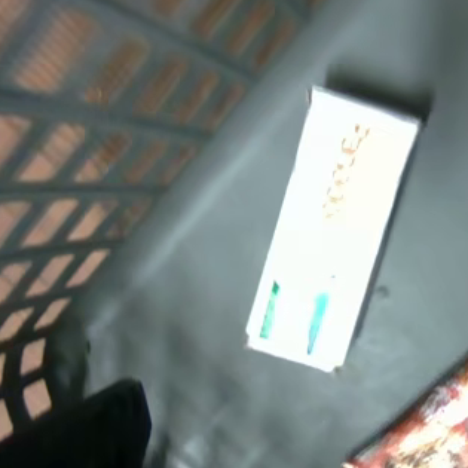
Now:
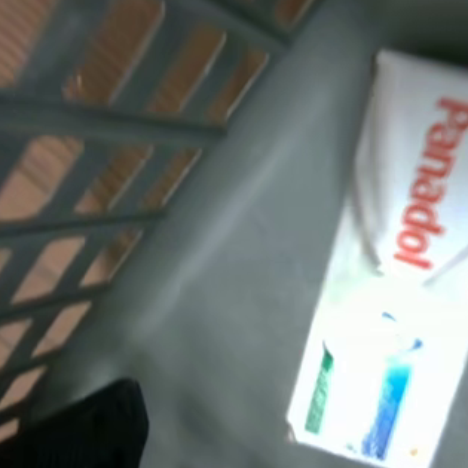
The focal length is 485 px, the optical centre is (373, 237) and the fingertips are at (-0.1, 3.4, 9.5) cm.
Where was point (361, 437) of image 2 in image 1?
[297, 340]
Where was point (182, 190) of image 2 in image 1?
[180, 174]
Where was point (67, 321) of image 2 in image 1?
[91, 263]
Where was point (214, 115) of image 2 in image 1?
[207, 124]
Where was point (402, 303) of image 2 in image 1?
[325, 248]
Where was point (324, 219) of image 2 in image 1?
[276, 197]
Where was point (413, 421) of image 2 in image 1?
[330, 328]
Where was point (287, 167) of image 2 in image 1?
[253, 161]
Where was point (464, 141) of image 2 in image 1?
[363, 146]
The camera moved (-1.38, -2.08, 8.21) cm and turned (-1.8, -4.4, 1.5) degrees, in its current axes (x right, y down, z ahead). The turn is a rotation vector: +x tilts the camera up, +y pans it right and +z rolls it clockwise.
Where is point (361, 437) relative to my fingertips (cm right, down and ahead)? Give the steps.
In image 1: (297, 340)
Lens distortion: small
Without the rotation = (297, 340) rotated by (1.8, 4.4, -1.5) degrees = (338, 325)
Disparity in y = 325 - 437 = -112 px
Pixels from centre = 325 - 237 = 88 px
Depth = (focal length * move down - pixels from centre * move ahead) / disparity = (485 * (-2.08) - 88 * 8.21) / (-112) = (-1008.8 - 722.48) / (-112) = -1731.28 / (-112) = 15.5 cm
Right of the camera = (x - centre x) * depth / focal length = (361 - 373) * 15.5 / 485 = -0.4 cm
Down from the camera = (y - centre y) * depth / focal length = (437 - 237) * 15.5 / 485 = 6.4 cm
From the fingertips = (right, down, depth) - fingertips = (-0.4, 6.4, 15.5) - (-0.1, 3.4, 9.5) = (-0.3, 3.0, 6.0) cm
Between the fingers? no
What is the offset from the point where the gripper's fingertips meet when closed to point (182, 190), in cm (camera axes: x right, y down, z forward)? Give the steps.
In image 1: (180, 174)
Lens distortion: small
Without the rotation = (180, 174) rotated by (1.8, 4.4, -1.5) degrees = (219, 165)
Disparity in x = 219 - 182 = 37 px
Pixels from centre = 219 - 373 = -154 px
Depth = (focal length * move right - pixels from centre * move ahead) / disparity = (485 * (-1.38) - (-154) * 8.21) / 37 = (-669.3 - (-1264.34)) / 37 = 595.04 / 37 = 16.1 cm
Right of the camera = (x - centre x) * depth / focal length = (182 - 373) * 16.1 / 485 = -6.3 cm
Down from the camera = (y - centre y) * depth / focal length = (190 - 237) * 16.1 / 485 = -1.6 cm
From the fingertips = (right, down, depth) - fingertips = (-6.3, -1.6, 16.1) - (-0.1, 3.4, 9.5) = (-6.2, -5.0, 6.6) cm
Between the fingers? no
